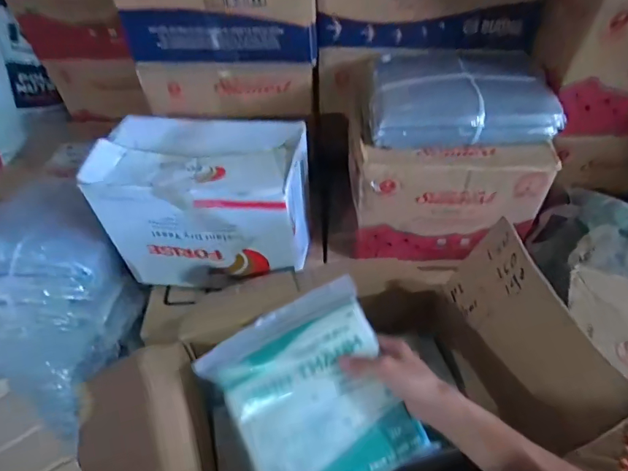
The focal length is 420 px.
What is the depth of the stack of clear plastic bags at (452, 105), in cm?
77.8
